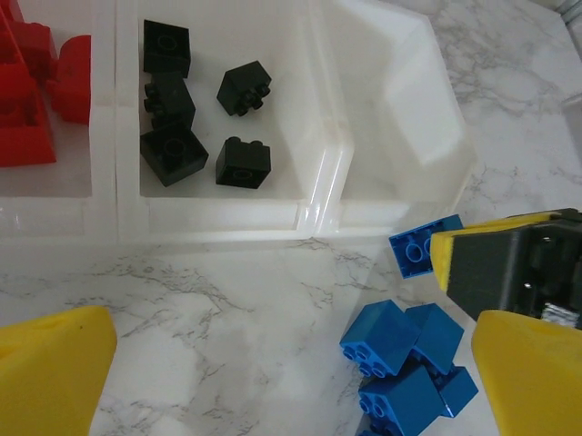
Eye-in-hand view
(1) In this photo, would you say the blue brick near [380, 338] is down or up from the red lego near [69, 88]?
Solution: down
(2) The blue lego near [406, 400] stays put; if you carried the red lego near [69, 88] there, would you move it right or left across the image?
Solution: right
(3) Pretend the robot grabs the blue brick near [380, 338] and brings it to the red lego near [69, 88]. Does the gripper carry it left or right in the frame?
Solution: left
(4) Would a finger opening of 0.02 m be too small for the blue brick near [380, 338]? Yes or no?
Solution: Yes.
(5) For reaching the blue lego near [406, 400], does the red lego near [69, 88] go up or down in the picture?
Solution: down
